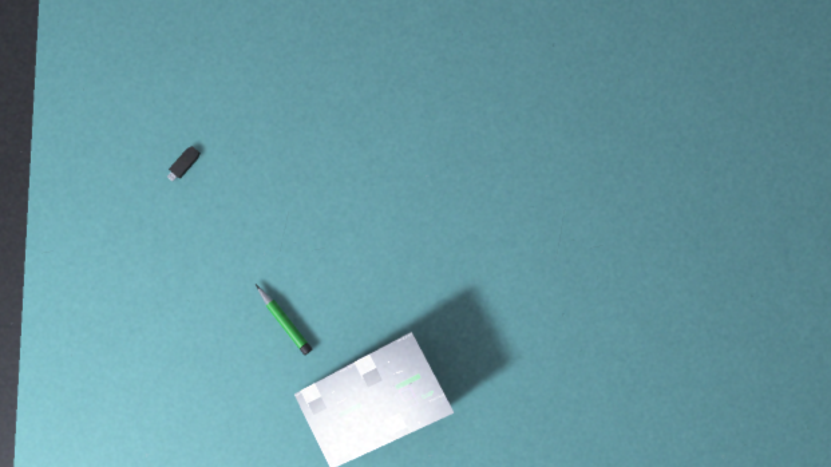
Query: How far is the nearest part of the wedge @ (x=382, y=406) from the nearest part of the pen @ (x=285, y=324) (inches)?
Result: Approx. 1.2 in
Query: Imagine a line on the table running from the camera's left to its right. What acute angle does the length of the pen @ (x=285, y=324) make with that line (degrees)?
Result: Approx. 51°
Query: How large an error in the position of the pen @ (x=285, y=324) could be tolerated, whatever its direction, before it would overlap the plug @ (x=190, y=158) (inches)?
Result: Approx. 5.5 in
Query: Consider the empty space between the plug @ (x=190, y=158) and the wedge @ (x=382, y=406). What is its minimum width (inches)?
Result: Approx. 10.0 in
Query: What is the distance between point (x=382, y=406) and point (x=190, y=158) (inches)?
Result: Approx. 12.7 in
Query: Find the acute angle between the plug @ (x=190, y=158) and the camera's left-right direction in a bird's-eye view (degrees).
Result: Approx. 50°
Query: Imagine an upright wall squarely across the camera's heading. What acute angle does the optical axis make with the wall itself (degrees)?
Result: Approx. 12°
